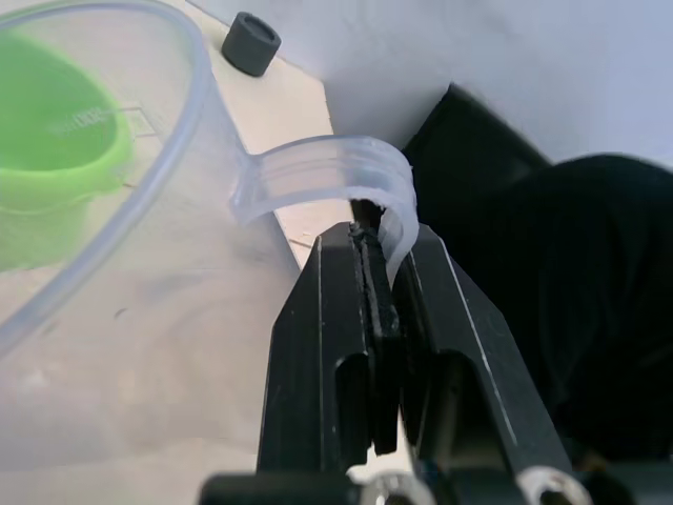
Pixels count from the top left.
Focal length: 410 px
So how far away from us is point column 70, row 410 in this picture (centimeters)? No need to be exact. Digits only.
19
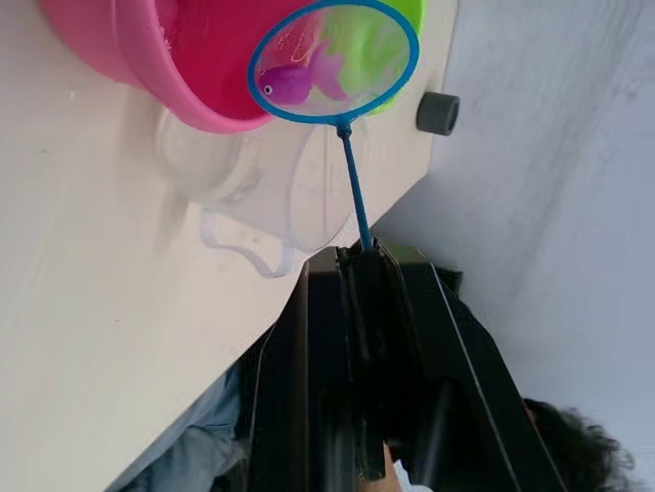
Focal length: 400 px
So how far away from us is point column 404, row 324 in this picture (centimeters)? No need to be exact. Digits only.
6
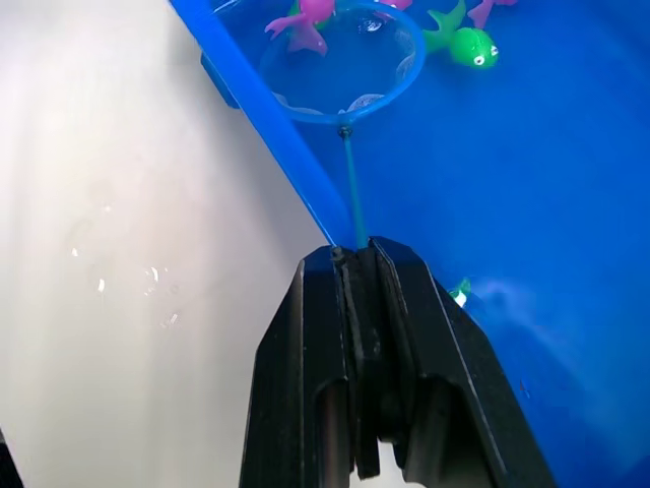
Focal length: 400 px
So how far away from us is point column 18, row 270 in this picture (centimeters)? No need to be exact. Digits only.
20
